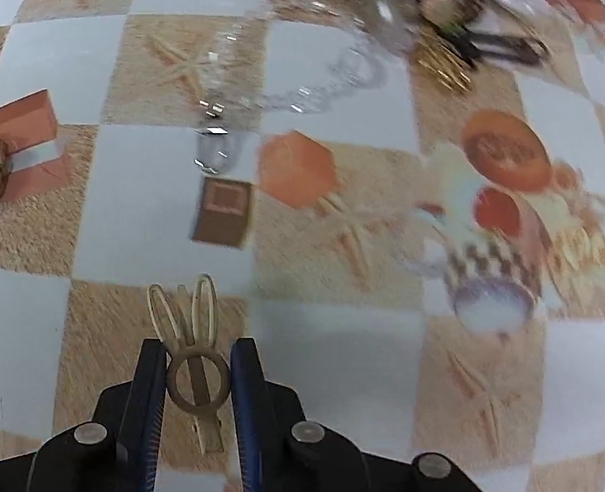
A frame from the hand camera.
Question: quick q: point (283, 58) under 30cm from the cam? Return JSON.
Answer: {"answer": true}

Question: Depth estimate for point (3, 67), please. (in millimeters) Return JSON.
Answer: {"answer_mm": 153}

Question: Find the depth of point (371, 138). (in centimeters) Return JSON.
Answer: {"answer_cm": 16.9}

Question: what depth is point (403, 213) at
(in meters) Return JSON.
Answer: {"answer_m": 0.164}

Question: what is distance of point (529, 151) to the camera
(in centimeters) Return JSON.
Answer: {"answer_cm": 18.3}

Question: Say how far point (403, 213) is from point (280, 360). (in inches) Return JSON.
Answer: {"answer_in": 2.9}

